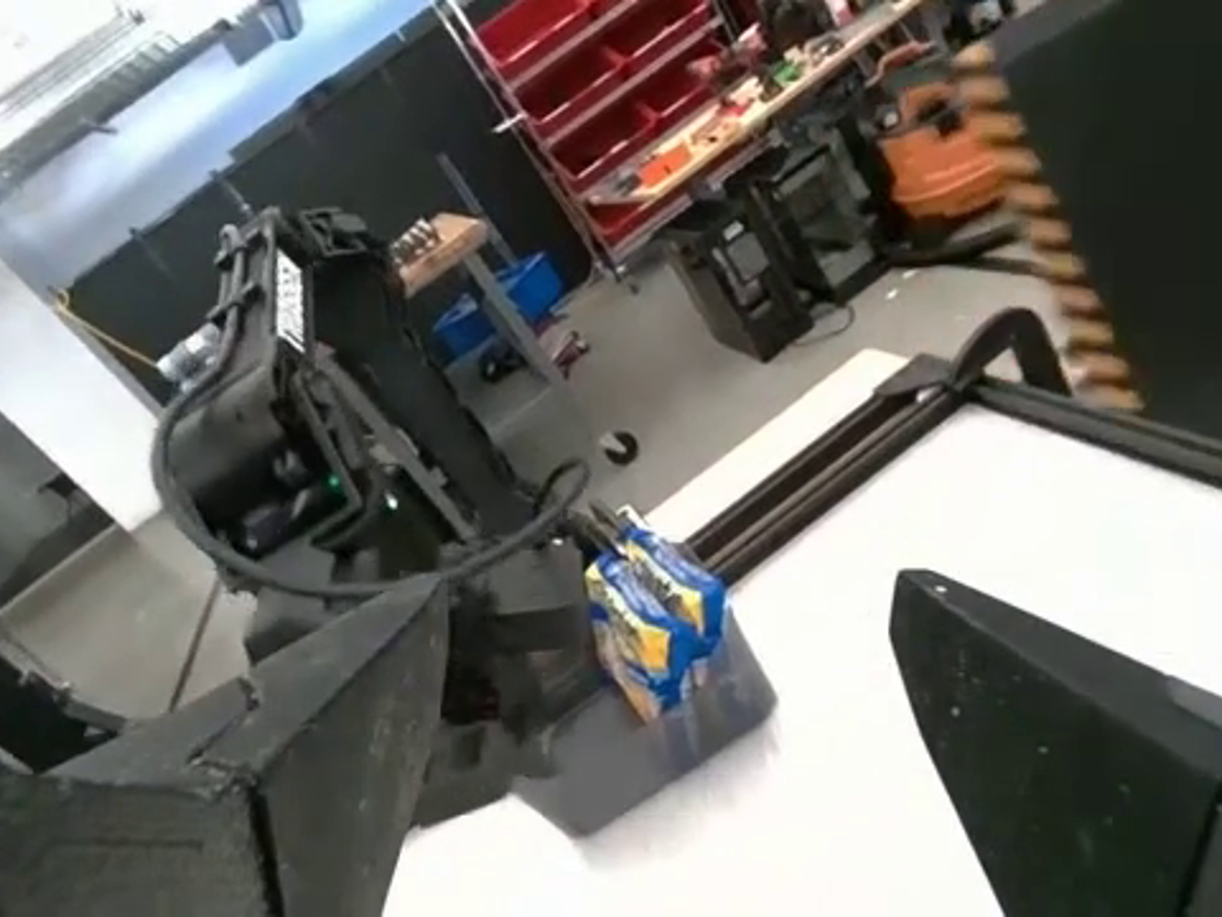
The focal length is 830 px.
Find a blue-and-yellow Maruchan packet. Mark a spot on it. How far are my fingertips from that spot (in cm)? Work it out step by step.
Where the fingertips would meet: at (665, 603), depth ≈ 10.9 cm
Blue-and-yellow Maruchan packet: at (647, 645), depth ≈ 50.8 cm
Forward = object depth - fingertip depth = 50.8 - 10.9 = 39.9 cm
Right of the fingertips ≈ 2.8 cm
Down from the fingertips ≈ 9.4 cm
Total distance = √(forward² + right² + down²) = √(39.9² + 2.8² + 9.4²) = 41.1 cm
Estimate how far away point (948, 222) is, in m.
2.76
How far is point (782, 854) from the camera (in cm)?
46.5
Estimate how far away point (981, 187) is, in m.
2.61
